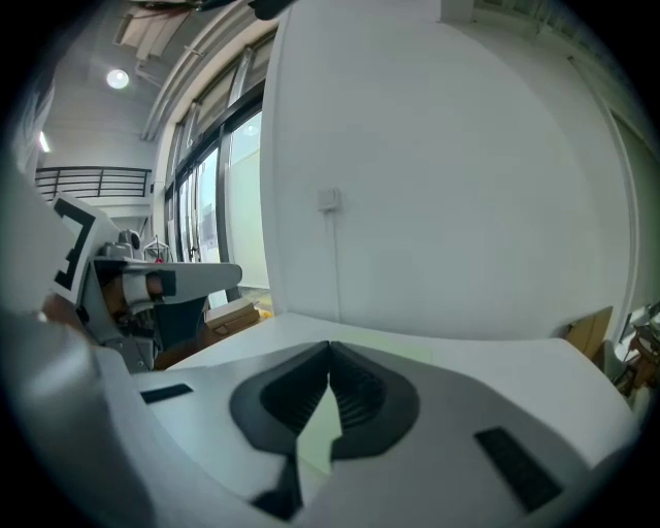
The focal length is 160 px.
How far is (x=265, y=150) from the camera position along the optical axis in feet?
2.18

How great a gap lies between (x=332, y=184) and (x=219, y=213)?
1357mm

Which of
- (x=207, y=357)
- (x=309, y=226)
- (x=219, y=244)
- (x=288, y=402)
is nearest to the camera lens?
(x=288, y=402)

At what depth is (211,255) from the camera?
1532 millimetres

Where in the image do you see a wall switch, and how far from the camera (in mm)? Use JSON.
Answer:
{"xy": [328, 199], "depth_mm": 576}

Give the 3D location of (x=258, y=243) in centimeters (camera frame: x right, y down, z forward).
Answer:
(-64.3, -17.9, 120.9)

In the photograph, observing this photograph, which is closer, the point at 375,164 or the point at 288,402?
the point at 288,402

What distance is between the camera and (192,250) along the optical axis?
5.677 ft

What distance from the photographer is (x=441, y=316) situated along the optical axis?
479 millimetres

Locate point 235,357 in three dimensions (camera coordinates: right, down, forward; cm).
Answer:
(-31.5, 29.2, 39.7)

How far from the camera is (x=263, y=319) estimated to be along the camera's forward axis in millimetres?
782

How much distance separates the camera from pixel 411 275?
0.51 meters

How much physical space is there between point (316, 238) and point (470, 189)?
60.7cm

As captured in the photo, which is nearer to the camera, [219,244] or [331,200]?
[331,200]

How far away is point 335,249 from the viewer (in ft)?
2.03

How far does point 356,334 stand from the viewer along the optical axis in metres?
0.51

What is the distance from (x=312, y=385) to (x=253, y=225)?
138.3cm

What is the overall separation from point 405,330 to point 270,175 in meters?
0.92
